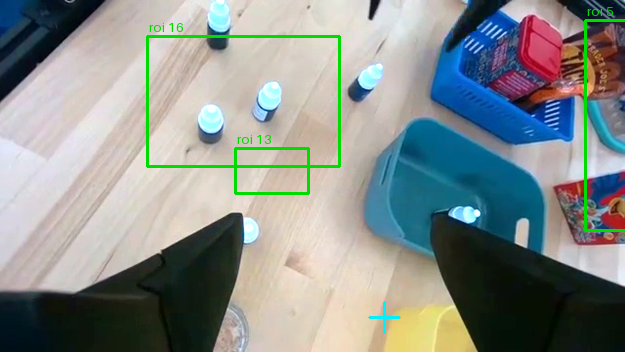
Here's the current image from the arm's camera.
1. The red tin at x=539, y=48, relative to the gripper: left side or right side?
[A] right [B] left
A
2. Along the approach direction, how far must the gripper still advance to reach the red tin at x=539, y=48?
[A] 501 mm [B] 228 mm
B
